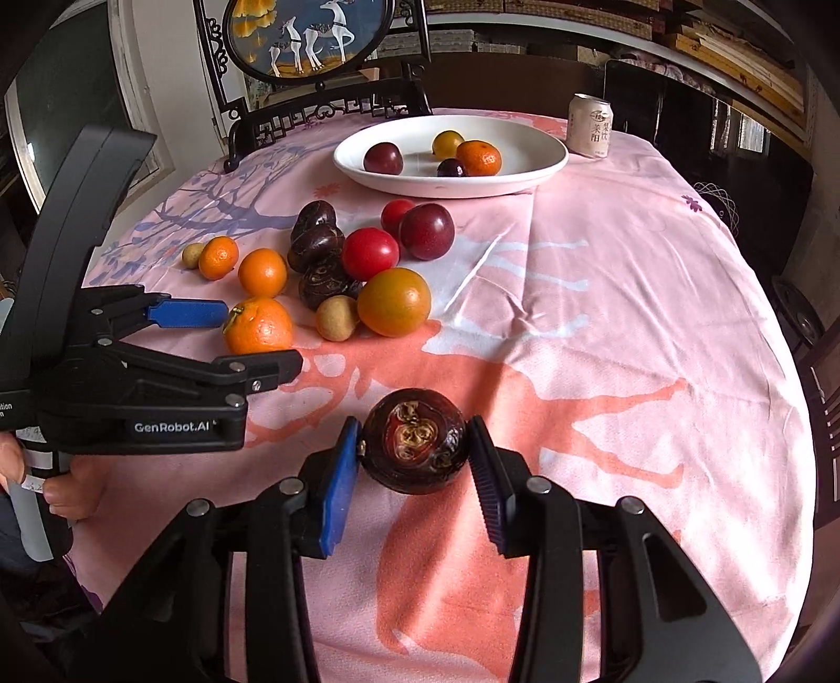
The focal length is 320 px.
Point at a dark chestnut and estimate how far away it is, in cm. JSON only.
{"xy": [412, 432], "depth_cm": 10.7}
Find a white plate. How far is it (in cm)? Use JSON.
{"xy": [535, 155], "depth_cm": 31.6}
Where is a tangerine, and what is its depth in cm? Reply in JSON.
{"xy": [258, 326], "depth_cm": 15.0}
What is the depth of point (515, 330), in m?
0.169
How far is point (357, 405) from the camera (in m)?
0.151
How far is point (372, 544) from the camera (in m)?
0.110
